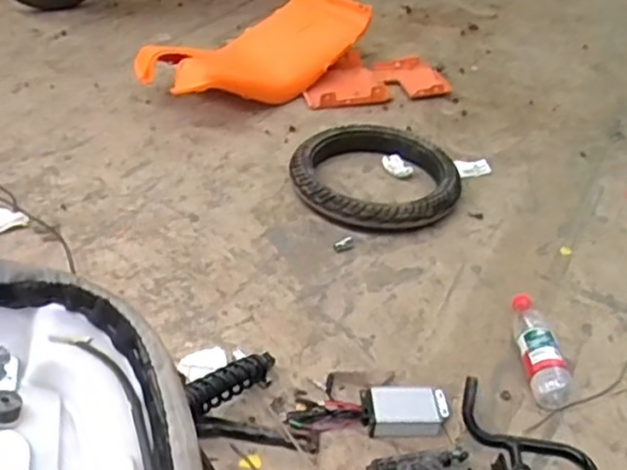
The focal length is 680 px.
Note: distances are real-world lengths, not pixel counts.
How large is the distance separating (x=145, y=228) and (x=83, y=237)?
0.368ft

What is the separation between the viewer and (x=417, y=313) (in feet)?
3.82

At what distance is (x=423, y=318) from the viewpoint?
3.792 ft

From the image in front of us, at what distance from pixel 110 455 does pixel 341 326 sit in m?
0.74

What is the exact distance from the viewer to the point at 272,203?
4.495 ft

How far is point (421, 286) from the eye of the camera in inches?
47.92

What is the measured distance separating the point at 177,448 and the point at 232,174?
1.06 meters

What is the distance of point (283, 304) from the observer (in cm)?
117.2

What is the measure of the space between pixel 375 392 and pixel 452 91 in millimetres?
927

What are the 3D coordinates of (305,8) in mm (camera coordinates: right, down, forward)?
(-19, -570, 1722)

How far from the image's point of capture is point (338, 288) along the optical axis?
120.8 cm

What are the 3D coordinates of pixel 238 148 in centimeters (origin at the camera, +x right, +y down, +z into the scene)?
(-16.4, -18.8, 149.4)

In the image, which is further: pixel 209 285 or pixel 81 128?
pixel 81 128

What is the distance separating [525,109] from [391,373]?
2.647ft

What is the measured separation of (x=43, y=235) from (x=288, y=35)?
0.78m

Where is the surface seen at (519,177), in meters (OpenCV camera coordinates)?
(0.433, -0.120, 1.416)

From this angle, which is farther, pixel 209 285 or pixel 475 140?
pixel 475 140

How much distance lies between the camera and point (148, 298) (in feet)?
3.79

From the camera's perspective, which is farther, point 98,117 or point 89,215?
point 98,117

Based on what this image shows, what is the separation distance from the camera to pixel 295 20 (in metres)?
1.71

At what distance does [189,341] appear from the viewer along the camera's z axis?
3.586ft

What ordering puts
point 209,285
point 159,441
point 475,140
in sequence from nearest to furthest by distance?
1. point 159,441
2. point 209,285
3. point 475,140

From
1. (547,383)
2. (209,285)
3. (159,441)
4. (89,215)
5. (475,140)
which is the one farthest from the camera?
(475,140)
